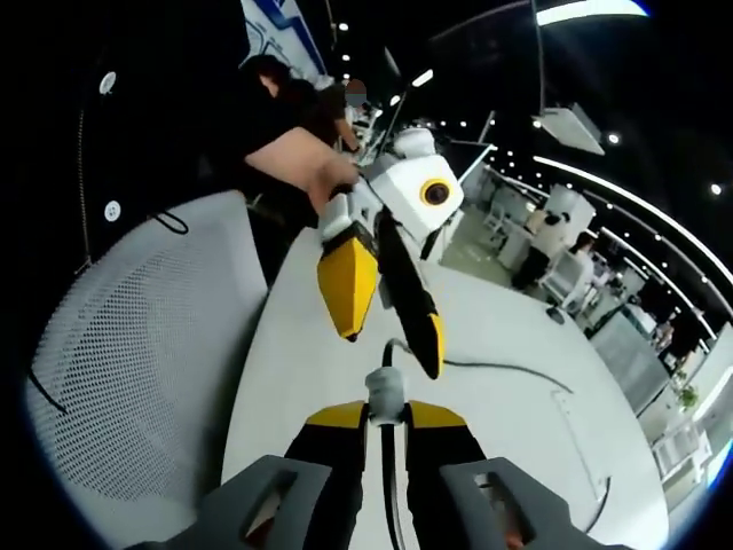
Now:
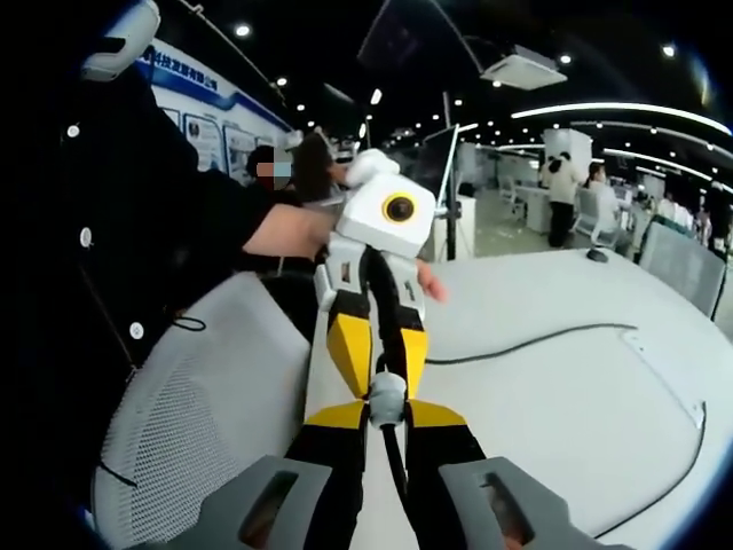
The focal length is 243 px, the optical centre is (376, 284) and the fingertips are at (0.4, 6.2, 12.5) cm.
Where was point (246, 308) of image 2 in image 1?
[224, 230]
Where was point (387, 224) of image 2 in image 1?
[418, 200]
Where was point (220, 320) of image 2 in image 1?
[198, 232]
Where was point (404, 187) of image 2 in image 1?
[449, 177]
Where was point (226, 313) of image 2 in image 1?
[205, 227]
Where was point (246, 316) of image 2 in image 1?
[222, 238]
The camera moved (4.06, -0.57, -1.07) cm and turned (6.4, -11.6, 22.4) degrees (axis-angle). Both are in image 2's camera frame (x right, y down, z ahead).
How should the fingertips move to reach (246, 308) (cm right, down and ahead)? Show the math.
Same point in image 1: (224, 230)
Lens distortion: too large to triangulate
Estimated depth ≈ 30.5 cm
Right of the camera ≈ -18.2 cm
Down from the camera ≈ 3.4 cm
From the fingertips = (right, down, depth) - fingertips = (-18.2, 3.4, 30.5) - (0.4, 6.2, 12.5) = (-18.6, -2.8, 18.0) cm
Would the fingertips close on that exact spot? no
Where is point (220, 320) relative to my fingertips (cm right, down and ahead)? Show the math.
Same point in image 1: (198, 232)
Lens distortion: too large to triangulate
Estimated depth ≈ 25.7 cm
Right of the camera ≈ -19.6 cm
Down from the camera ≈ 4.5 cm
From the fingertips = (right, down, depth) - fingertips = (-19.6, 4.5, 25.7) - (0.4, 6.2, 12.5) = (-20.0, -1.7, 13.2) cm
Would the fingertips close on that exact spot? no
